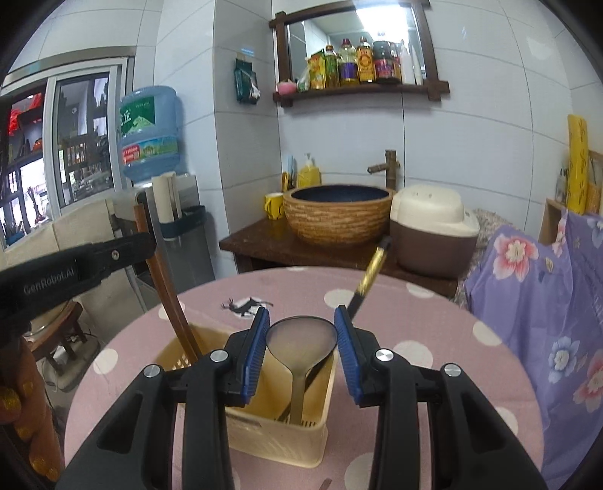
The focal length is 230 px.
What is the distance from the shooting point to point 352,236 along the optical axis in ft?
2.098

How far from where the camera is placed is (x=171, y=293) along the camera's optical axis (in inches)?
6.20

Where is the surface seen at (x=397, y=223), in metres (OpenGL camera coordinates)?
(0.219, 0.070, -0.502)

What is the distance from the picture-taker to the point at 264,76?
32.75 inches

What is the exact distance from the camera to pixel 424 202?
1.425ft

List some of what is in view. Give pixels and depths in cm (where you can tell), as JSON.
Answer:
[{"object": "pink polka-dot table", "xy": [414, 320], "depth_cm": 37.9}, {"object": "metal spoon", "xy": [301, 337]}, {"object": "pale yellow plastic utensil basket", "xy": [279, 438], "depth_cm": 12.6}]

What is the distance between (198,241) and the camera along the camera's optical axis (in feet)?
3.021

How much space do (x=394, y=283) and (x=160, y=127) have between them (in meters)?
0.938

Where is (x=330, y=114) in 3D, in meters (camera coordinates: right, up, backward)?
(0.123, 0.609, -0.872)

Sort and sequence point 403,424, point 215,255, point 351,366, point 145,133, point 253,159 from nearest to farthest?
point 403,424, point 351,366, point 145,133, point 253,159, point 215,255

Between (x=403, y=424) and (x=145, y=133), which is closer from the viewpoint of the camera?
(x=403, y=424)

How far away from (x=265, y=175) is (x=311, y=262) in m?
0.553

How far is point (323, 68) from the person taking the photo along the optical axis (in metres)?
0.713

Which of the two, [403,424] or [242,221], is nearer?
[403,424]

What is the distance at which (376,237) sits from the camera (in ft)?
2.208

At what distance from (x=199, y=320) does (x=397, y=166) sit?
2.678 feet

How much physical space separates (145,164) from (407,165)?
1.032 meters

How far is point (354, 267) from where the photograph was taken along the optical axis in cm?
59.0
